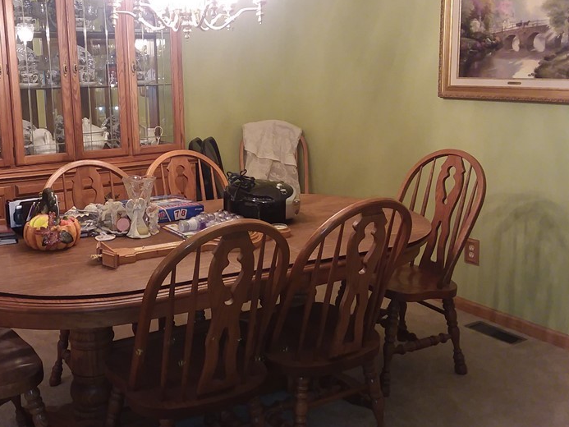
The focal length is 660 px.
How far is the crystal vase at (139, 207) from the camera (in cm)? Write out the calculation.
Opposite edges: (137, 175), (142, 238)
True size ≈ 24.4 cm
Size in the image = √((142 - 137)² + (238 - 175)²) = 63 px
Distance from the camera = focal length × true size / size in the image = 660 × 24.4 / 63 = 255.6 cm
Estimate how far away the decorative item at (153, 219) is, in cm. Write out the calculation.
Opposite edges: (152, 202), (153, 235)
True size ≈ 12.6 cm
Size in the image = √((153 - 152)² + (235 - 202)²) = 33 px
Distance from the camera = focal length × true size / size in the image = 660 × 12.6 / 33 = 252.0 cm
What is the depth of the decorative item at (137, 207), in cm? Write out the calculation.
Opposite edges: (138, 176), (141, 238)
True size ≈ 24.2 cm
Size in the image = √((141 - 138)² + (238 - 176)²) = 62 px
Distance from the camera = focal length × true size / size in the image = 660 × 24.2 / 62 = 257.6 cm
